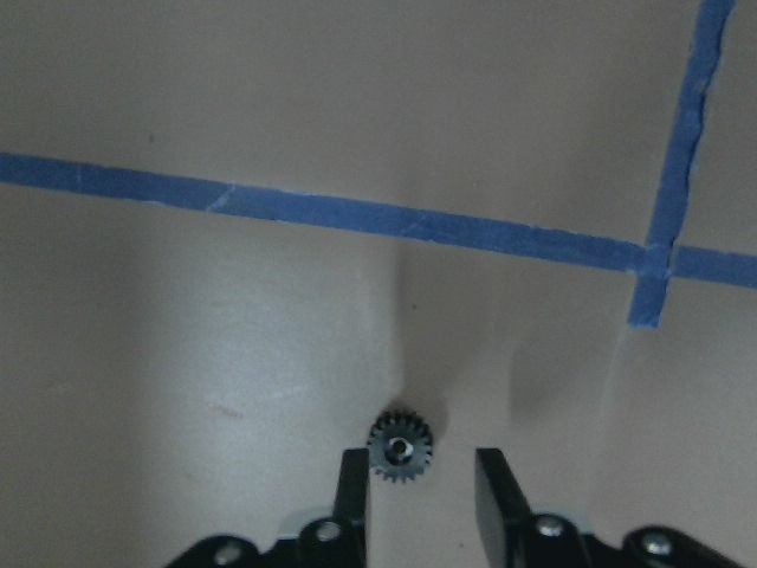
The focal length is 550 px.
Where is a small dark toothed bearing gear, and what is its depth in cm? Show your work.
Location: (400, 440)
Edge pixels: (399, 411), (399, 479)
Size in pixels = 479 - 411 = 68 px
Physical size ≈ 2.4 cm
Distance from the camera = focal length × physical size / size in pixels = 550 × 2.4 / 68 = 19.4 cm
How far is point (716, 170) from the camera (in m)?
0.167
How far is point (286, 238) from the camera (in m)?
0.179
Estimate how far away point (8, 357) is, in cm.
19.3
